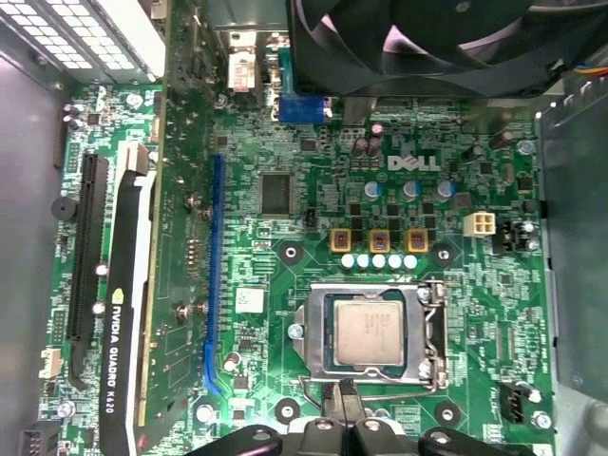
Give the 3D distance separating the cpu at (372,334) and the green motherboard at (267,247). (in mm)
65mm
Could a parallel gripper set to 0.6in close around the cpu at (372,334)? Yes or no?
No
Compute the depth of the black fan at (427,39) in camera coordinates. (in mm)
109mm
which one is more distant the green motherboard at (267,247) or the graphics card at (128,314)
The green motherboard
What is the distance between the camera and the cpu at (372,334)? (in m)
0.175m
